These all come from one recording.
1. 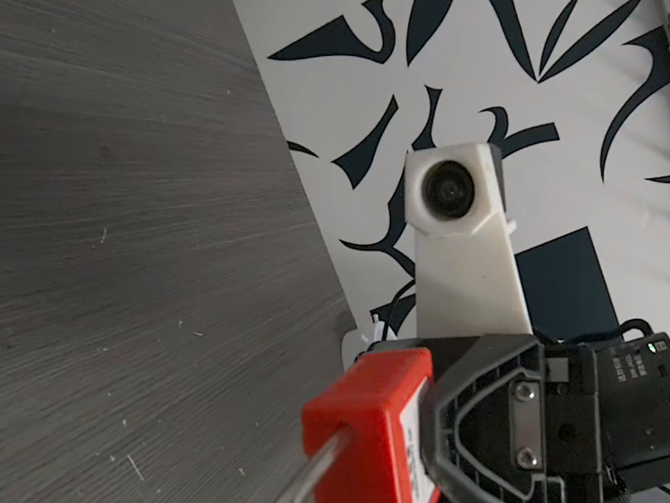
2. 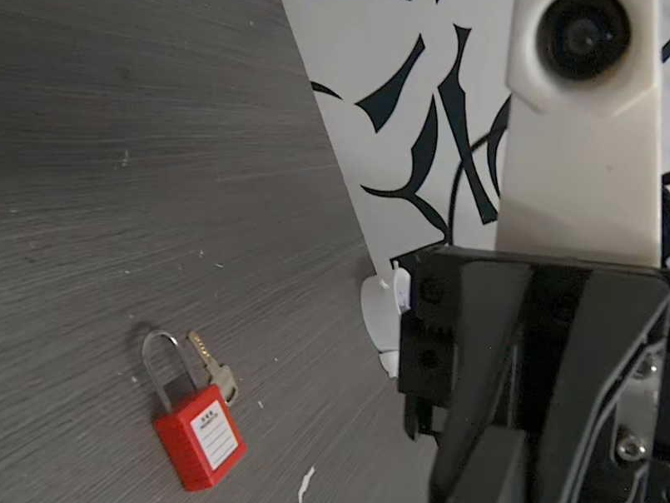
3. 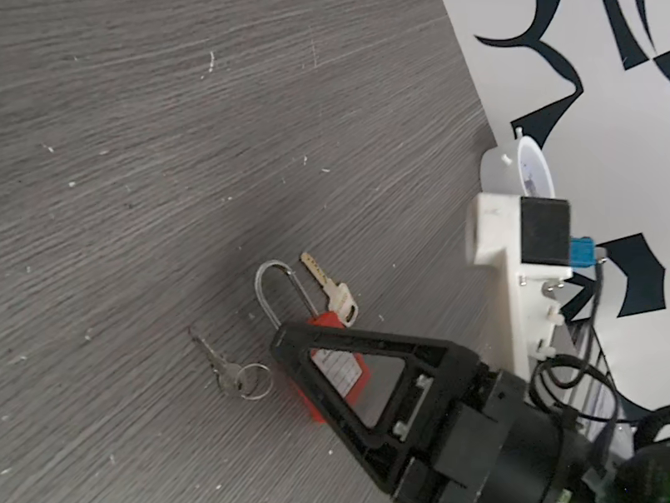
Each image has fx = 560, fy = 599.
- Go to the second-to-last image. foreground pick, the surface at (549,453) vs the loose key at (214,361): surface at (549,453)
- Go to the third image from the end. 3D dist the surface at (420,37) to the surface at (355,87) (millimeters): 95
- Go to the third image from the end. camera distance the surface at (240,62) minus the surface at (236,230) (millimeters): 131
